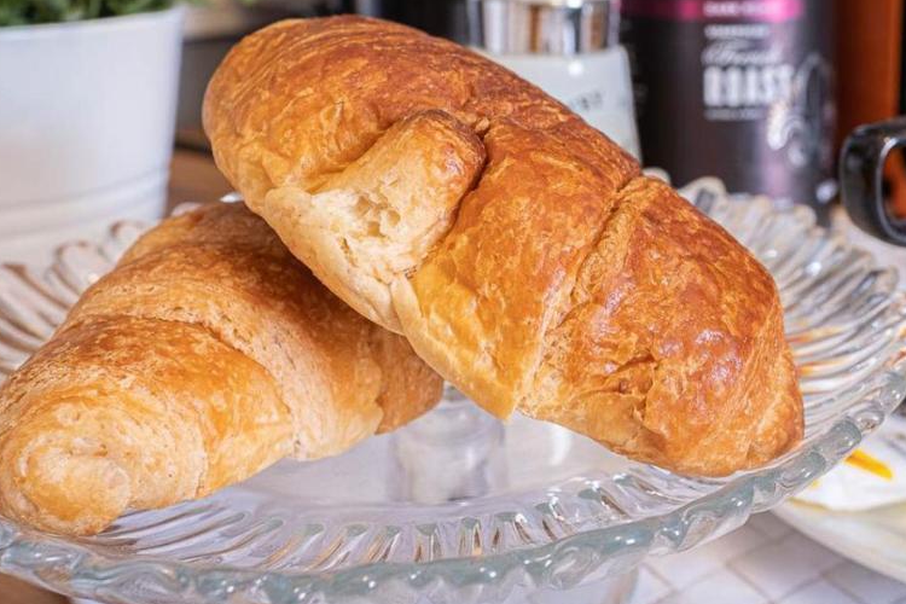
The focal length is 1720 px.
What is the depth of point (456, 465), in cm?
40.5
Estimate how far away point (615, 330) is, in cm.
34.4
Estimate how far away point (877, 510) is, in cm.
42.8
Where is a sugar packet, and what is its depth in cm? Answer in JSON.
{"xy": [902, 471], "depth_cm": 43.6}
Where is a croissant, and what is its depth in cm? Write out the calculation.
Location: (505, 244)
Endpoints: (227, 58), (797, 434)
Span in pixels = sqrt((797 - 227)^2 + (434 - 58)^2) = 683 px
Actual span: about 13.8 cm
Depth = focal length * actual span / span in pixels = 1720 * 13.8 / 683 = 34.8 cm
